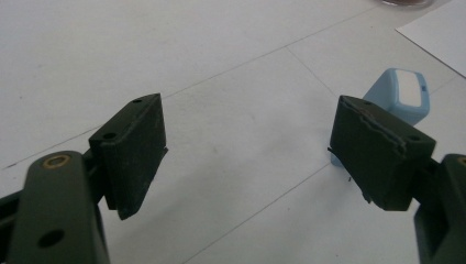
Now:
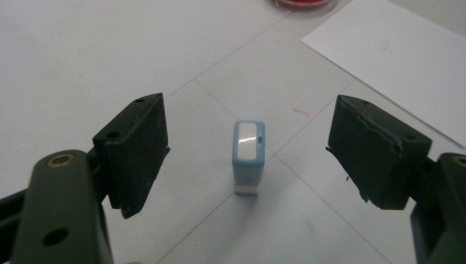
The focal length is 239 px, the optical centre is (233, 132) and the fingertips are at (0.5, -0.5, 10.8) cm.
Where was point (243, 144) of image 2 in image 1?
[404, 90]
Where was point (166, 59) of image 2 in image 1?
[255, 24]
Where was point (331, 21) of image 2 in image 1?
[429, 16]
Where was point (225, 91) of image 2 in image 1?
[318, 63]
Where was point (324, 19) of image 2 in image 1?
[421, 13]
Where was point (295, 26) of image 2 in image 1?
[389, 16]
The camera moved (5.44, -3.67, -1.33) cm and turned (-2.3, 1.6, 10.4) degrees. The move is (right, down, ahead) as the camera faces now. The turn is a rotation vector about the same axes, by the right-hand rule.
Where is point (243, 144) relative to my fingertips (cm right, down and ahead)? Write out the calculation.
Same point in image 1: (404, 90)
Lens distortion: small
Without the rotation = (404, 90) rotated by (2.3, -1.6, -10.4) degrees = (385, 52)
Disparity in x = 385 - 243 = 142 px
Pixels from centre = 385 - 233 = 152 px
Depth = (focal length · move right - pixels from centre · move ahead) / disparity = (239 · 5.44 - 152 · (-1.33)) / 142 = (1300.16 - (-202.16)) / 142 = 1502.32 / 142 = 10.6 cm
Right of the camera = (x - centre x) · depth / focal length = (243 - 233) · 10.6 / 239 = 0.4 cm
Down from the camera = (y - centre y) · depth / focal length = (144 - 132) · 10.6 / 239 = 0.5 cm
Offset = (right, down, depth) - fingertips = (0.4, 0.5, 10.6) - (0.5, -0.5, 10.8) = (-0.1, 1.0, -0.2) cm
Would the fingertips close on that exact spot? yes
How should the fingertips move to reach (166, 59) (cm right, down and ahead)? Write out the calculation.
Same point in image 1: (255, 24)
Lens distortion: small
Without the rotation = (255, 24) rotated by (2.3, -1.6, -10.4) degrees = (228, 11)
Disparity in x = 228 - 166 = 62 px
Pixels from centre = 228 - 233 = -5 px
Depth = (focal length · move right - pixels from centre · move ahead) / disparity = (239 · 5.44 - (-5) · (-1.33)) / 62 = (1300.16 - 6.65) / 62 = 1293.51 / 62 = 20.9 cm
Right of the camera = (x - centre x) · depth / focal length = (166 - 233) · 20.9 / 239 = -5.9 cm
Down from the camera = (y - centre y) · depth / focal length = (59 - 132) · 20.9 / 239 = -6.4 cm
Offset = (right, down, depth) - fingertips = (-5.9, -6.4, 20.9) - (0.5, -0.5, 10.8) = (-6.4, -5.9, 10.1) cm
Would the fingertips close on that exact spot? no
